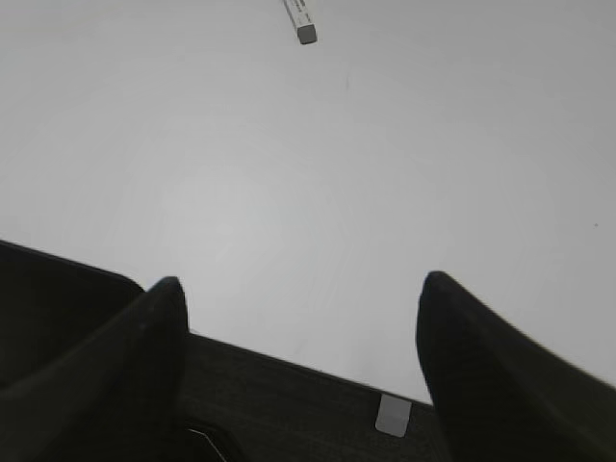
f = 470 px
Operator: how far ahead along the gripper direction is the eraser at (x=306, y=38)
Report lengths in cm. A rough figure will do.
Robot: 35 centimetres from the fingertips.
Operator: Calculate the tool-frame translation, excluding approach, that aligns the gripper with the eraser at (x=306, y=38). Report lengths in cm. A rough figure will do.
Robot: Move the gripper 1 centimetre to the right and 4 centimetres up.
